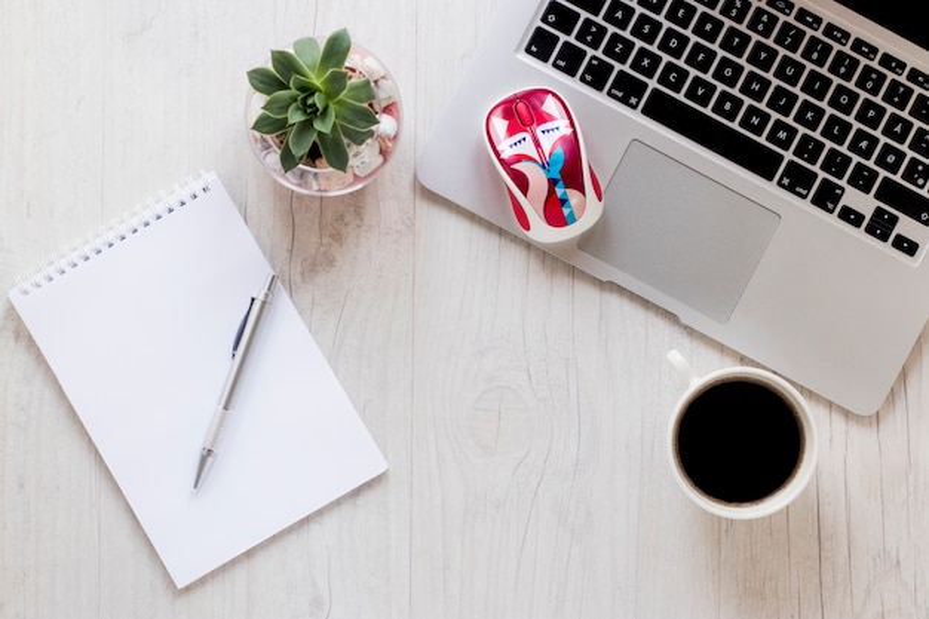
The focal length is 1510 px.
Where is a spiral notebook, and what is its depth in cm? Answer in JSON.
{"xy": [175, 373], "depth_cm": 93.2}
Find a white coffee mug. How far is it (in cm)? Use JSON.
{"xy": [741, 441], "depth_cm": 88.8}
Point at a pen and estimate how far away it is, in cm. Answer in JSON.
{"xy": [233, 376], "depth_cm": 92.2}
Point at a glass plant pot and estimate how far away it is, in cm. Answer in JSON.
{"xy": [358, 155], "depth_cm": 88.8}
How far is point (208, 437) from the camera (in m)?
0.923
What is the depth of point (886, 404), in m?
0.932
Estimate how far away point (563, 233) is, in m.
0.899
